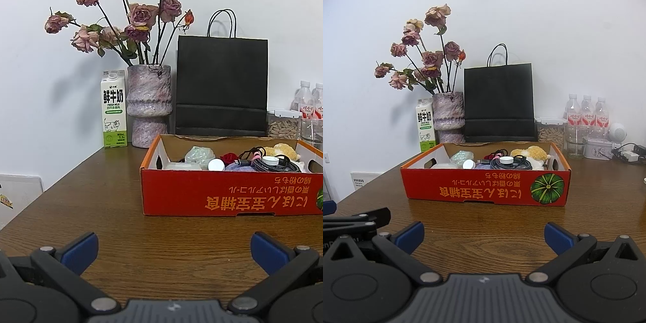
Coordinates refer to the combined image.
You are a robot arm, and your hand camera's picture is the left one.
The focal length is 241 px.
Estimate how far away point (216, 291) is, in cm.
20.9
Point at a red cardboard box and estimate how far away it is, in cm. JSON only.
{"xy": [245, 196], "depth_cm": 32.0}
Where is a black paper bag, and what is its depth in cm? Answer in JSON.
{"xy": [222, 85], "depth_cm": 61.9}
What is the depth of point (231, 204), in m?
0.327
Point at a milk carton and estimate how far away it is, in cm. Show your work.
Position in the image: (114, 108)
Edge pixels: (102, 109), (126, 108)
Size in pixels = sqrt((126 - 102)^2 + (109 - 108)^2) = 24 px
Actual size: about 7.2 cm
Depth = focal length * actual size / size in pixels = 241 * 7.2 / 24 = 72.3 cm
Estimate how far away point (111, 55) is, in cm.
72.1
